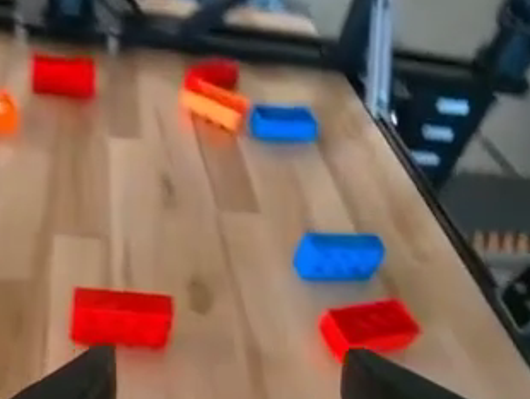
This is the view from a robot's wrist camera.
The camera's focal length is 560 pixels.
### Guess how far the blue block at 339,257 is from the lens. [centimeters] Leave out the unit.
42.8

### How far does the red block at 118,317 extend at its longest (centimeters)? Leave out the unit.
6.0

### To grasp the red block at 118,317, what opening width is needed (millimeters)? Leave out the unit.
36

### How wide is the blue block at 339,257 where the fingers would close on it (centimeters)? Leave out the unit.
3.6

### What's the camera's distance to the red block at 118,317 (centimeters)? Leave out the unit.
34.4

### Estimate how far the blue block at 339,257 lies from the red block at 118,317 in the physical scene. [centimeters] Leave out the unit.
18.5

